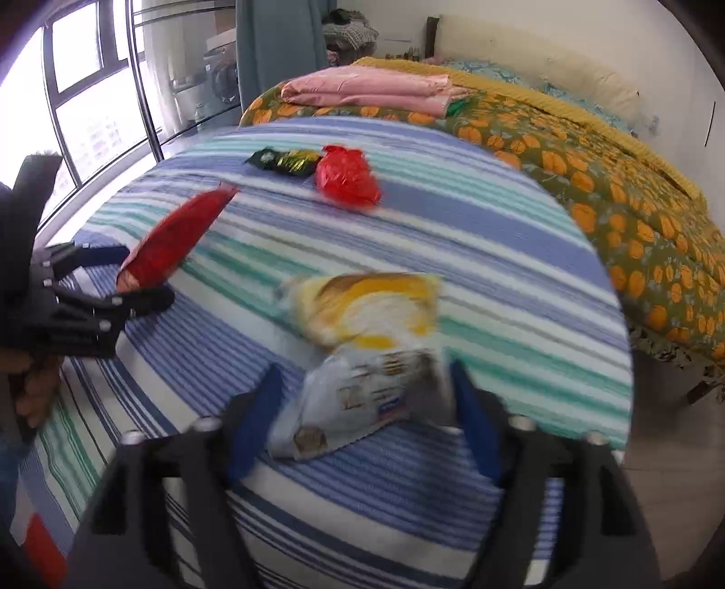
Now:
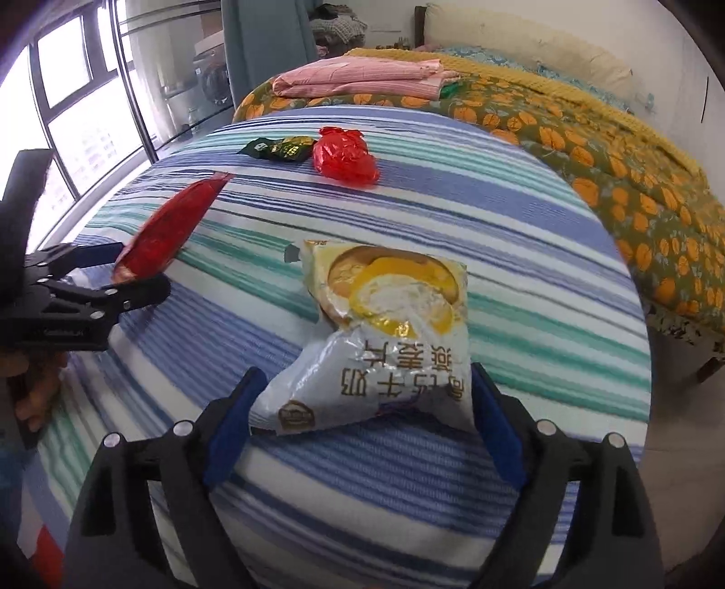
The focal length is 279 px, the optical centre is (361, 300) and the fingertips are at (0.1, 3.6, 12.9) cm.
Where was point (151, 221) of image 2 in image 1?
[157, 229]
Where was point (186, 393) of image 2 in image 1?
[188, 402]
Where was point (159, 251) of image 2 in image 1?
[164, 261]
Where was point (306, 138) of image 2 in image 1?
[312, 153]
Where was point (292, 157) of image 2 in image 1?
[297, 173]
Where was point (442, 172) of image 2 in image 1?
[444, 196]
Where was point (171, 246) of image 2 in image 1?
[176, 257]
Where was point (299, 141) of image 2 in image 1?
[304, 155]
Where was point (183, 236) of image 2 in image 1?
[188, 248]
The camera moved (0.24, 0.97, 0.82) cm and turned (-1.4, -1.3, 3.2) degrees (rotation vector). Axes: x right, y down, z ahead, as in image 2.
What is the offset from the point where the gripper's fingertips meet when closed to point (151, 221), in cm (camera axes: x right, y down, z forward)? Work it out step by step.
Match in image 1: (157, 229)
Lens distortion: too large to triangulate
Depth by eye ≈ 15.3 cm
Right of the camera ≈ -15.2 cm
Down from the camera ≈ -5.7 cm
From the fingertips = (right, down, depth) - fingertips = (-15.2, -5.7, 15.3) - (0.1, 3.6, 12.9) = (-15.3, -9.3, 2.4) cm
Would the fingertips close on that exact spot? no
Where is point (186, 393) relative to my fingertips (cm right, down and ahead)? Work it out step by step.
Match in image 1: (188, 402)
Lens distortion: significant, but it mostly cancels in the depth
Without the rotation = (188, 402) rotated by (1.4, 1.3, -3.2) degrees = (204, 402)
Disparity in x = 204 - 186 = 18 px
Pixels from centre = 204 - 361 = -157 px
Depth = (focal length × move right - pixels from centre × move ahead) / disparity = (279 × 0.24 - (-157) × 0.82) / 18 = (66.96 - (-128.74)) / 18 = 195.7 / 18 = 10.9 cm
Right of the camera ≈ -8.3 cm
Down from the camera ≈ 4.4 cm
From the fingertips = (right, down, depth) - fingertips = (-8.3, 4.4, 10.9) - (0.1, 3.6, 12.9) = (-8.4, 0.8, -2.0) cm
Would the fingertips close on that exact spot? no
